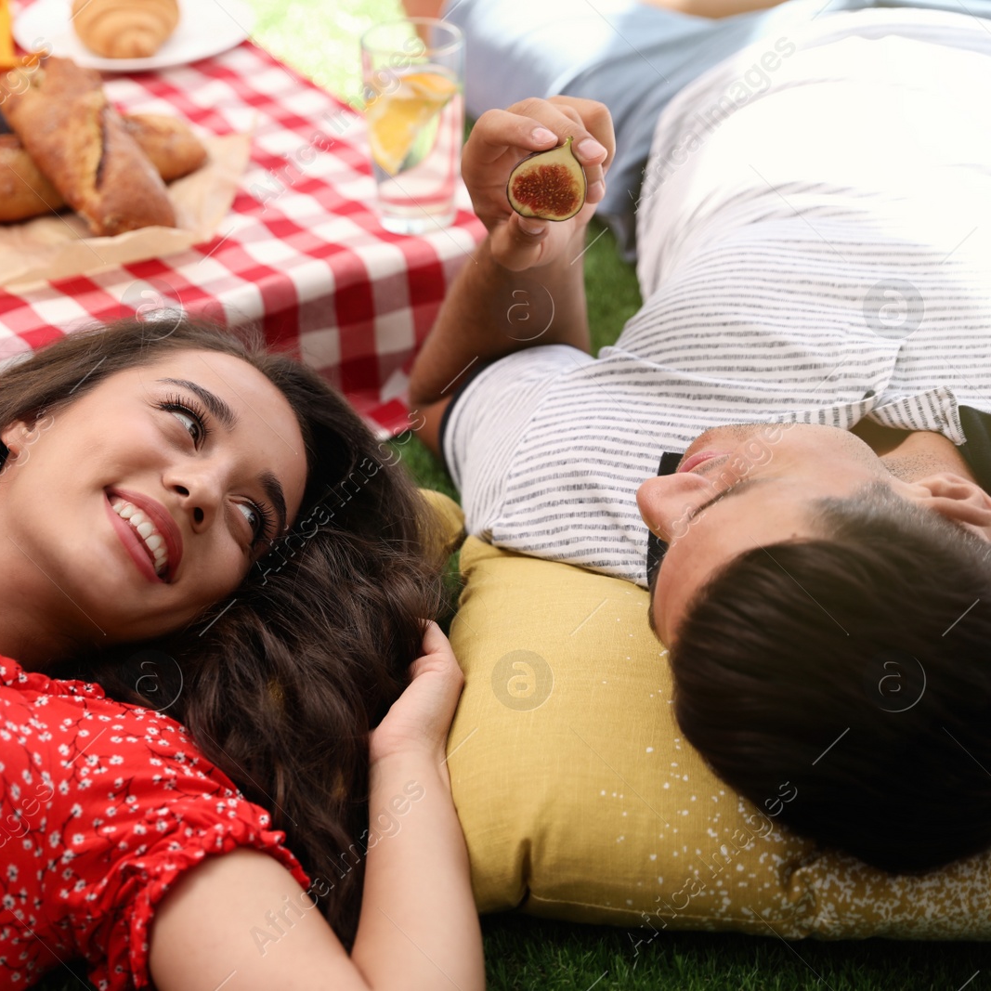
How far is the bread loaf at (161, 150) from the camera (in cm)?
251.8
